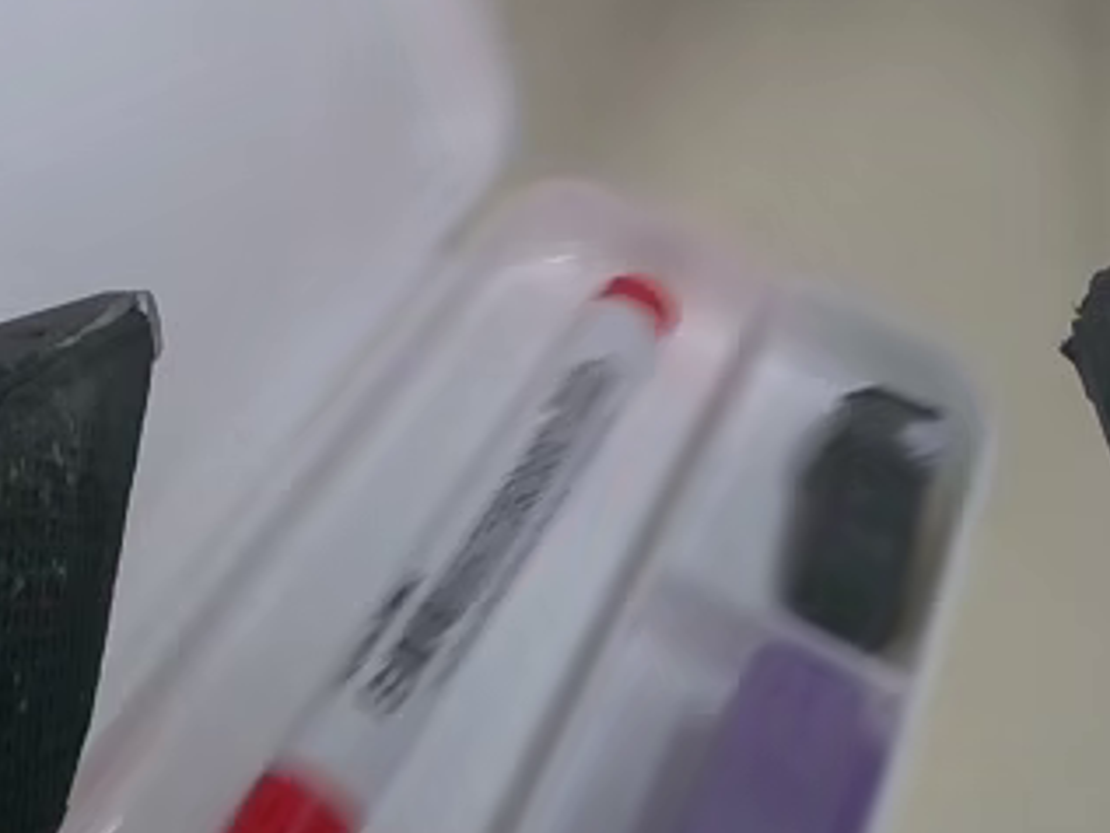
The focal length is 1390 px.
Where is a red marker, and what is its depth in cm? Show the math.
Location: (330, 771)
Edge pixels: (359, 648), (434, 699)
Apparent size = √((434 − 359)² + (699 − 648)²) = 91 px
True size ≈ 1.2 cm
Depth = focal length × true size ÷ apparent size = 1390 × 1.2 ÷ 91 = 18.3 cm
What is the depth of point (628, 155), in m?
0.261
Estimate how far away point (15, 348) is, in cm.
8.3
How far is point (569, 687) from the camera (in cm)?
18.6
